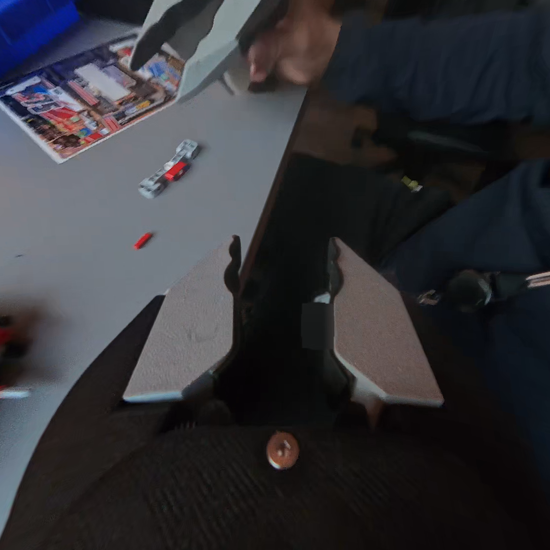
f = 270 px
(1) Estimate depth: the sticker sheet at (x=84, y=107).
Solution: From the viewpoint of this photo, the sticker sheet at (x=84, y=107) is 292 millimetres away.
(2) From the camera, how far is the small red pin at (x=143, y=241)?
Solution: The z-distance from the camera to the small red pin at (x=143, y=241) is 221 millimetres.
(3) What's nearer the camera in this picture, the point at (x=539, y=141) or the point at (x=5, y=514)?
Solution: In the comparison between the point at (x=539, y=141) and the point at (x=5, y=514), the closer to the camera is the point at (x=5, y=514).
(4) Answer this for the image: the point at (x=425, y=0) closer to the camera than the point at (x=491, y=131)?
Solution: No
(5) Is the point at (x=316, y=144) set back farther from the camera than the point at (x=214, y=273)?
Solution: Yes
(6) Estimate the distance from the camera to the point at (x=23, y=15).
Solution: The point at (x=23, y=15) appears at a camera distance of 295 millimetres.
